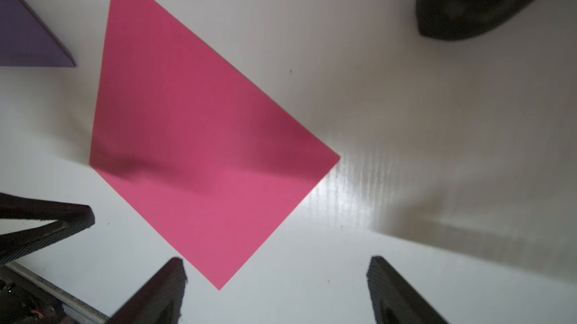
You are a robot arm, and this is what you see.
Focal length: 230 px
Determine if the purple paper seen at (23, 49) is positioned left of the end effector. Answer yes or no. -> Yes.
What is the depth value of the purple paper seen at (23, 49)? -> 15 cm.
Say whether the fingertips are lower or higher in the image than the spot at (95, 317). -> Higher.
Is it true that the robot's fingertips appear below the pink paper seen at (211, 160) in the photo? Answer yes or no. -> Yes.
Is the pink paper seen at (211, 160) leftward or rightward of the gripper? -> Left.
